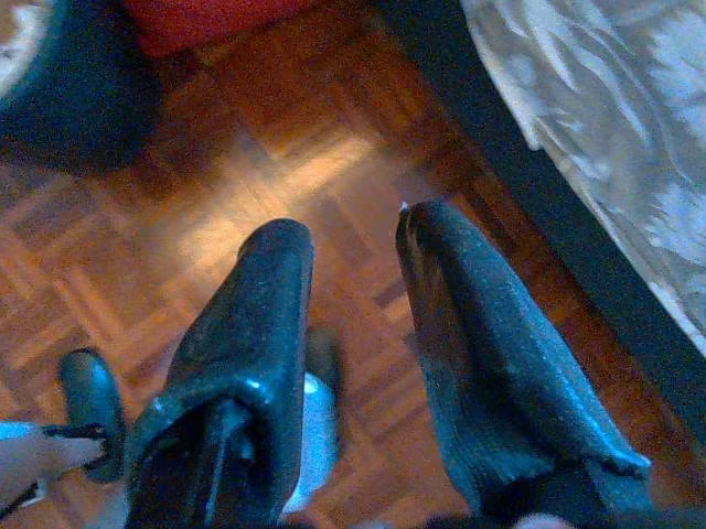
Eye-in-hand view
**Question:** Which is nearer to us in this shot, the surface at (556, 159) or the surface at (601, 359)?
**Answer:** The surface at (556, 159)

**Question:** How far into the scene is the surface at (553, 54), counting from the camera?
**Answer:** 15.9 inches

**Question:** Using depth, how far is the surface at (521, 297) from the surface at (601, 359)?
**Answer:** 29.4 inches

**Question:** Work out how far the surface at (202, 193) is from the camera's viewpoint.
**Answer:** 26.5 inches

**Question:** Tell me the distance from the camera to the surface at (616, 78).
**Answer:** 14.6 inches

